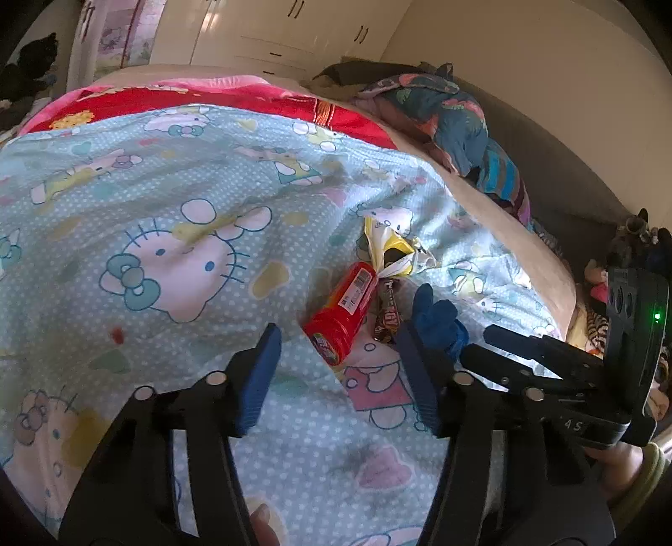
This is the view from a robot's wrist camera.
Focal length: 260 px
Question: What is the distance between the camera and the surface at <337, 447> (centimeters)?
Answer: 11.3 centimeters from the camera.

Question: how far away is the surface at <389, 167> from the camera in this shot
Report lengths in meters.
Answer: I'd say 0.490 meters.

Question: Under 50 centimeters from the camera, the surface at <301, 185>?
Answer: yes

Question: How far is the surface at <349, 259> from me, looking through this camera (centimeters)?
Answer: Maybe 23.9 centimeters.

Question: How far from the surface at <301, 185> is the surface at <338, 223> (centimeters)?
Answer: That's roughly 7.4 centimeters.

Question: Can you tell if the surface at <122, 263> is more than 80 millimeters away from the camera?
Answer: yes

